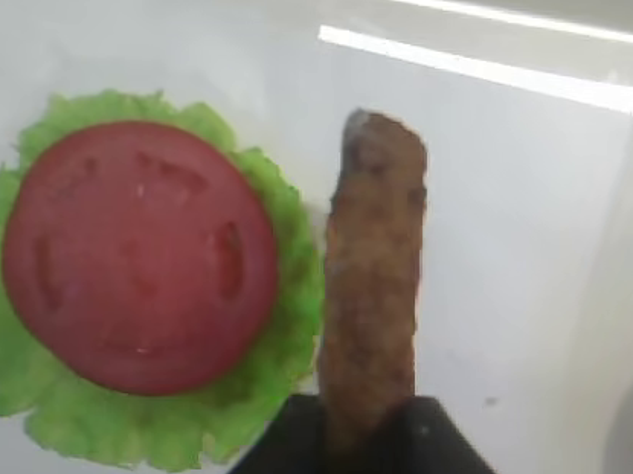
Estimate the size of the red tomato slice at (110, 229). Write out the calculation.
True size ~ 8.7 cm
Edges: (34, 163), (247, 349)
Size in the image = sqrt((247 - 34)**2 + (349 - 163)**2) = 283 px
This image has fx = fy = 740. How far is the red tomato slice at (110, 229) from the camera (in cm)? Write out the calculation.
Distance from the camera = focal length * true size / size in the image = 740 * 8.7 / 283 = 22.7 cm
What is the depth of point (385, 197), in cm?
11.7
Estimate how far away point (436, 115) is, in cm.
24.5
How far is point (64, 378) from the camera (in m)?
0.247
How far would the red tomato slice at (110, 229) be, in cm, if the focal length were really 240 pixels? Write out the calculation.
Distance from the camera = focal length * true size / size in the image = 240 * 8.7 / 283 = 7.4 cm
